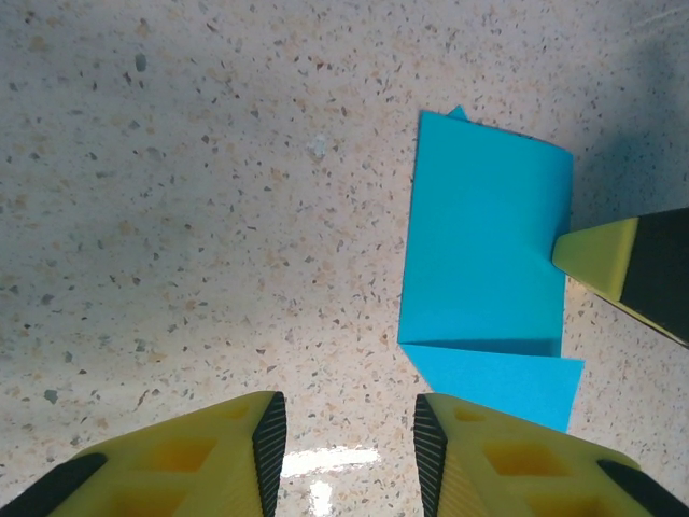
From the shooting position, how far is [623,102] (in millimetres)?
238

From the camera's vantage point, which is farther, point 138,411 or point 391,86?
point 391,86

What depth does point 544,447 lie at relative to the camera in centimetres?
6.6

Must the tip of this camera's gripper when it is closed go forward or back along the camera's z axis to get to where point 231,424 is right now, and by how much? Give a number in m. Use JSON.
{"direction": "back", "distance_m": 0.020}

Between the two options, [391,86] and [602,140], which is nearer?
[391,86]

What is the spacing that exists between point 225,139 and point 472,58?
0.392ft

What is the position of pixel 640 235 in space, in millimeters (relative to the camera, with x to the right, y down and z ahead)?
(120, -9, 168)

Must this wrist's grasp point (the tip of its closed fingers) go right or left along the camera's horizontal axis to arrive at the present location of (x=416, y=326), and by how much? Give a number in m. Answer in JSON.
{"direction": "right", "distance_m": 0.029}

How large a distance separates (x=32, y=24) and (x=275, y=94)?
0.236 ft

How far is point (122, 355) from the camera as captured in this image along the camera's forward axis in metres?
0.131

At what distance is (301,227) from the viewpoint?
15.6 cm

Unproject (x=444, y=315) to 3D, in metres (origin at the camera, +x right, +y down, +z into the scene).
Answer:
(0.044, 0.025, 0.184)

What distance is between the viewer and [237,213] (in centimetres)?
14.6

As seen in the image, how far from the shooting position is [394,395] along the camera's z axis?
17.6 cm

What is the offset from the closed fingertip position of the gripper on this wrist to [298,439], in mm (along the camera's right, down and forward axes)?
(-19, 34, 65)

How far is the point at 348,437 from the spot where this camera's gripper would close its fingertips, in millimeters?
83

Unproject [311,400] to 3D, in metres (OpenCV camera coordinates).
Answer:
(-0.012, 0.054, 0.159)

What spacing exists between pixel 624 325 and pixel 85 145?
280mm

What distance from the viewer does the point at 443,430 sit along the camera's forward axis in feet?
0.233

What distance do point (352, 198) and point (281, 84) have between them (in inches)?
1.94

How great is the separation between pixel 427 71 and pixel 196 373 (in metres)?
0.151

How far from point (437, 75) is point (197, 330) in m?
0.143

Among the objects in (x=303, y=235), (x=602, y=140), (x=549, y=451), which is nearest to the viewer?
(x=549, y=451)

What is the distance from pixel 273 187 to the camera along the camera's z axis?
15.1 centimetres

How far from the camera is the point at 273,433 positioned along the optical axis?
0.273 feet

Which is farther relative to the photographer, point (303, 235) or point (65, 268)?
point (303, 235)

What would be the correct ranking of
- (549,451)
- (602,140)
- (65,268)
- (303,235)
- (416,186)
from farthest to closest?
1. (602,140)
2. (416,186)
3. (303,235)
4. (65,268)
5. (549,451)
